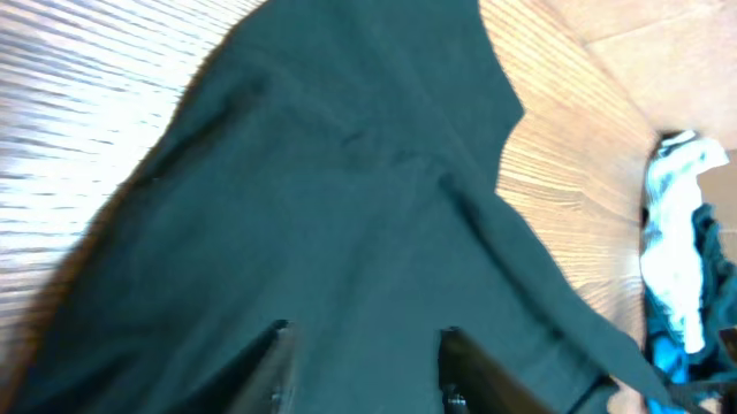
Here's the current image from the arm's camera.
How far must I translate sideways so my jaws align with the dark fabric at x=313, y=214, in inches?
1 in left.
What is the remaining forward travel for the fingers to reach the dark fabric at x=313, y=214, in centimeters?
8 cm.
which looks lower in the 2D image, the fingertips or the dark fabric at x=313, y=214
The fingertips.
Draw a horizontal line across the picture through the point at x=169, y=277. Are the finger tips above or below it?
Below.
